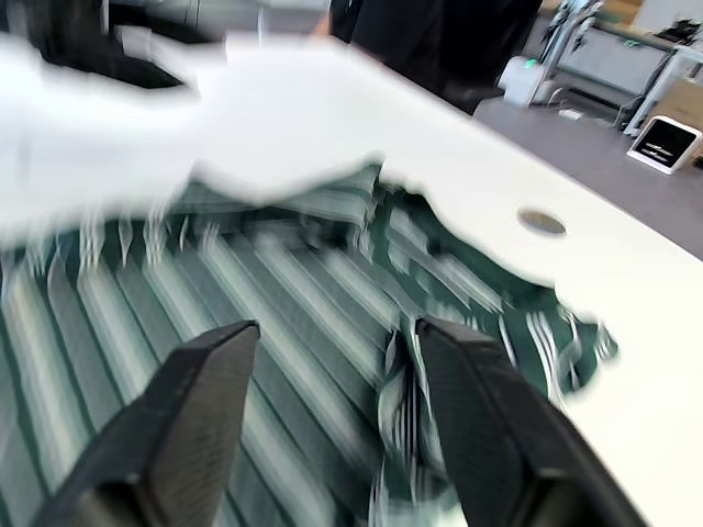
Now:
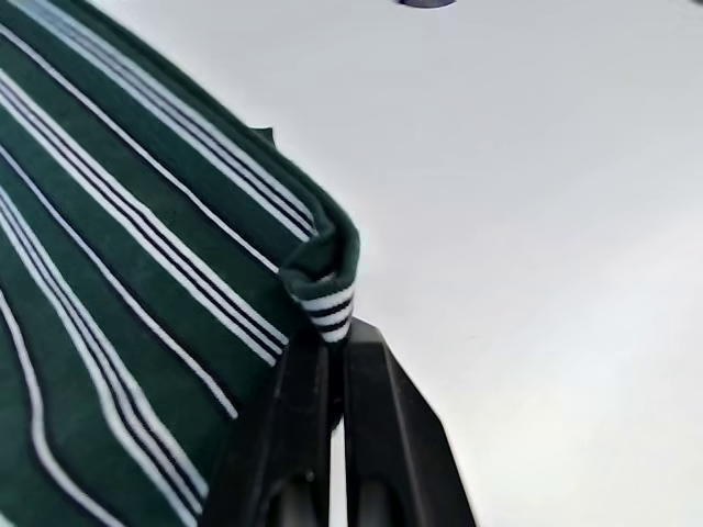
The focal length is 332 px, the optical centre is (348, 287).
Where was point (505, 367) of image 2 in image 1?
[683, 504]
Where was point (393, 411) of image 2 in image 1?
on the gripper
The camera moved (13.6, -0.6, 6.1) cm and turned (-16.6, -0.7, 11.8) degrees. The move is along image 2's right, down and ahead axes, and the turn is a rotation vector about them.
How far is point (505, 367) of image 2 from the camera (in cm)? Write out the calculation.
Match in image 1: (683, 504)
Lens distortion: too large to triangulate
Depth ~ 12.7 cm
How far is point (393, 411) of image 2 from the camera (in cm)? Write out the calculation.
Match in image 1: it moves with the camera, so can't triangulate
Depth ~ 6.0 cm
